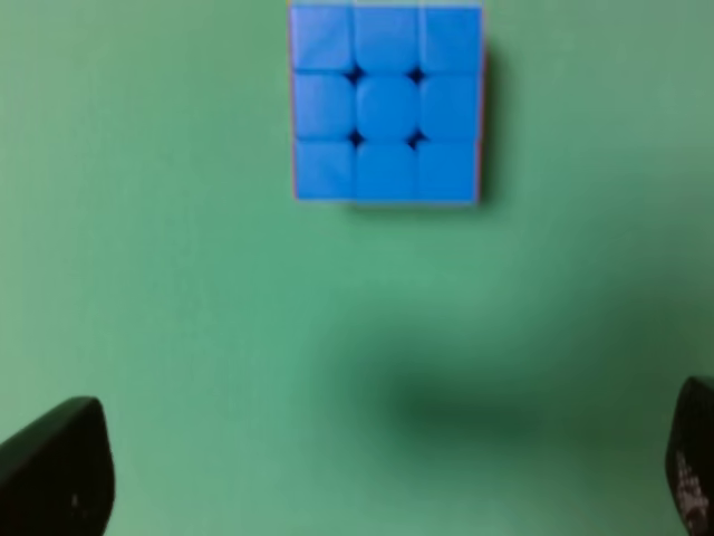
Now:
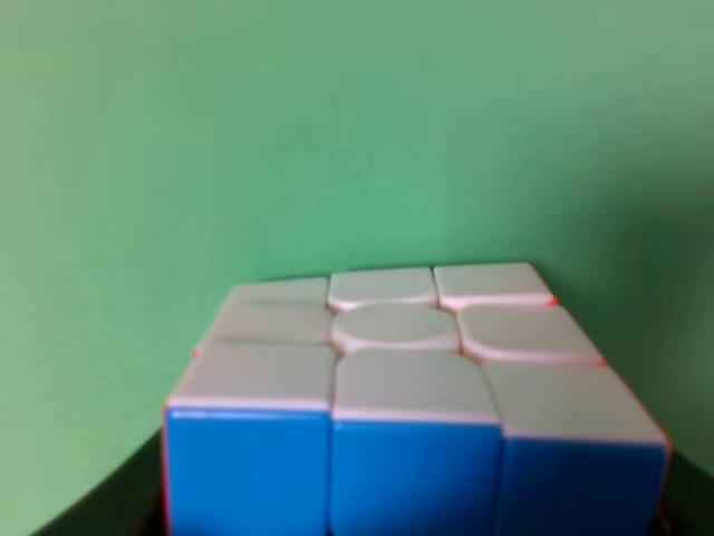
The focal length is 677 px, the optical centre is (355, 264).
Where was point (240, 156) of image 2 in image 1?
out of view
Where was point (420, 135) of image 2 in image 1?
out of view
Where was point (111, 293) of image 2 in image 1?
[219, 33]
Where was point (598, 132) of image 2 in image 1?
out of view
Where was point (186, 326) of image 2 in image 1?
[266, 55]
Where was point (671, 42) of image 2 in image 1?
out of view
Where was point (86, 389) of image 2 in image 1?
[203, 99]
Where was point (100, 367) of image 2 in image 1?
[212, 84]
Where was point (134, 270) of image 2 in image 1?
[234, 17]
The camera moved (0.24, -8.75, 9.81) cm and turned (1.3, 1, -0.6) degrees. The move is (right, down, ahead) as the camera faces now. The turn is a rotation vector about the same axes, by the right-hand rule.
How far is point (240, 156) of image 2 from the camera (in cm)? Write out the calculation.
Match in image 1: out of view, so can't triangulate
Depth ≈ 15.1 cm
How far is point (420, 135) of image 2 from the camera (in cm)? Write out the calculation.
Match in image 1: out of view, so can't triangulate
Depth ≈ 15.1 cm
